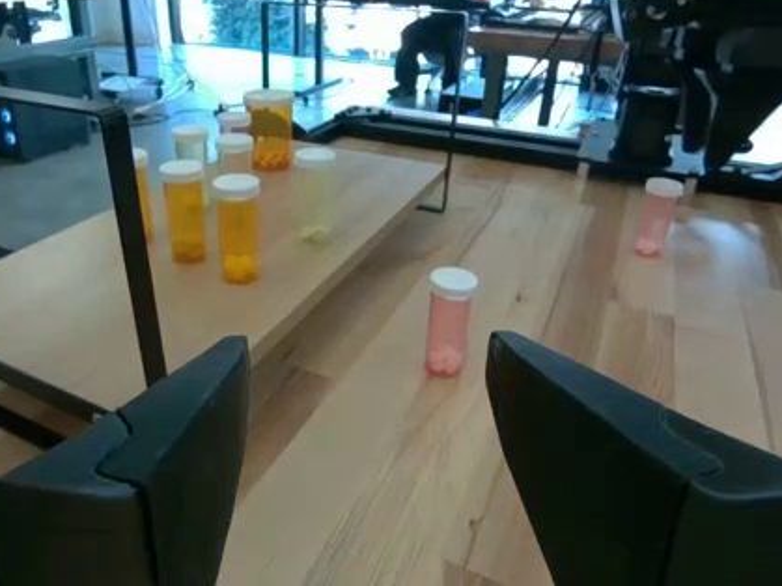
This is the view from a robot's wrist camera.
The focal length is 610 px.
The fingertips would draw level with the small pink bottle at pixel (452, 280) after a forward move of 8.5in.
Lining my fingers up with the small pink bottle at pixel (452, 280) takes a sideways move of 2.7in to the right.
